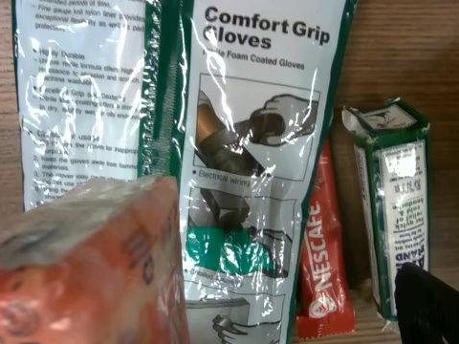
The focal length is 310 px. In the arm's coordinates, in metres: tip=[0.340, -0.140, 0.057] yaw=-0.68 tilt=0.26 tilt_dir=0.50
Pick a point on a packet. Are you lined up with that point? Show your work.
Packet: pixel (389, 130)
Where the gripper would land: (249, 223)
Gap right in the picture ≈ 0.059 m
Gap up in the picture ≈ 0.044 m
Picture right, in the arm's axes = (cos(yaw), sin(yaw)) = (cos(-0.68), sin(-0.68)) = (0.778, -0.629)
Picture up, in the arm's axes = (-sin(yaw), cos(yaw)) = (0.629, 0.778)
Move = gap right * picture right + gap up * picture up = 0.059 * (0.778, -0.629) + 0.044 * (0.629, 0.778) = (0.074, -0.003) m
Target = tip + move = (0.340, -0.140) + (0.074, -0.003) = (0.414, -0.143) m
Distance to move = sqrt(0.074^2 + (-0.003)^2) = 0.074 m
Lined up (within 0.02 m)? 0.074 >= 0.02, so no
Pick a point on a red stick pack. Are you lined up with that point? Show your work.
Red stick pack: pixel (328, 318)
Where the gripper would land: (249, 223)
Gap right in the picture ≈ 0.043 m
Gap up in the picture ≈ -0.058 m
Picture right, in the arm's axes = (cos(yaw), sin(yaw)) = (cos(-0.68), sin(-0.68)) = (0.778, -0.629)
Picture up, in the arm's axes = (-sin(yaw), cos(yaw)) = (0.629, 0.778)
Move = gap right * picture right + gap up * picture up = 0.043 * (0.778, -0.629) + (-0.058) * (0.629, 0.778) = (-0.003, -0.072) m
Target = tip + move = (0.340, -0.140) + (-0.003, -0.072) = (0.337, -0.212) m
Distance to move = sqrt((-0.003)^2 + (-0.072)^2) = 0.072 m
Lined up (within 0.02 m)? 0.072 >= 0.02, so no
